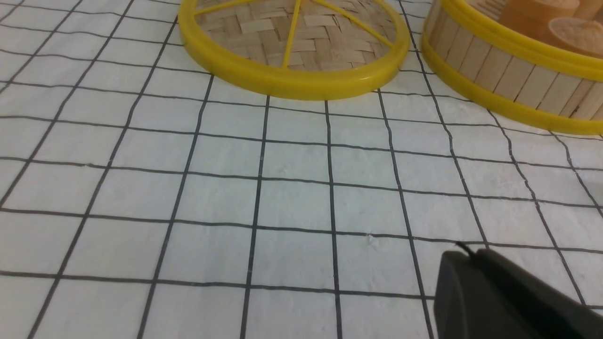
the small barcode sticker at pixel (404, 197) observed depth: not in the image
